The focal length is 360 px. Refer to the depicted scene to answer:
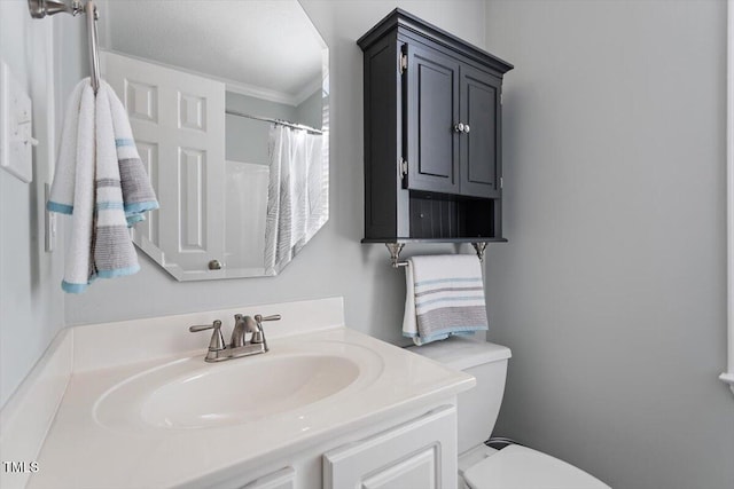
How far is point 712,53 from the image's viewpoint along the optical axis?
3.56 feet

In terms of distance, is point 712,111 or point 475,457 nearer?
point 712,111

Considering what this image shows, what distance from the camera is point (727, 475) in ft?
3.51

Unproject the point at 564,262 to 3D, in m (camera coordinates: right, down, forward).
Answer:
(0.79, 0.07, 1.44)

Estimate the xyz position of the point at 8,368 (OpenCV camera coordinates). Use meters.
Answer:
(-0.44, 0.15, 0.45)

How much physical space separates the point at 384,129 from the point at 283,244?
51 cm

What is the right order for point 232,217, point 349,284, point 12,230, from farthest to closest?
point 349,284 → point 232,217 → point 12,230

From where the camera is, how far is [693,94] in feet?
3.67

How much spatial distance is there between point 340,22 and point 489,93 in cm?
63

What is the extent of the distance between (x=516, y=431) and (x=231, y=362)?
4.36 feet

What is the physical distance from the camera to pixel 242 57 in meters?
1.08

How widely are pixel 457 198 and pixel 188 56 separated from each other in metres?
1.08

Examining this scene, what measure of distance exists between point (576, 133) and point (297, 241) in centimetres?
113

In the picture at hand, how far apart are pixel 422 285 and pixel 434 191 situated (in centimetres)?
34

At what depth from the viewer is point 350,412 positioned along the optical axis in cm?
63

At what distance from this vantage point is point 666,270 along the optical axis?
3.86 ft

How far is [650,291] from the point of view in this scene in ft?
3.98

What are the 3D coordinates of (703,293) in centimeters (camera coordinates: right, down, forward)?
(103, 15, 110)

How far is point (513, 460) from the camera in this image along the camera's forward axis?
1188 millimetres

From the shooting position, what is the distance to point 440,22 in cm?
156

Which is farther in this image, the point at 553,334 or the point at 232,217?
the point at 553,334

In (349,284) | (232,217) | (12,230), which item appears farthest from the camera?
(349,284)

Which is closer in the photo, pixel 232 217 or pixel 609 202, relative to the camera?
pixel 232 217
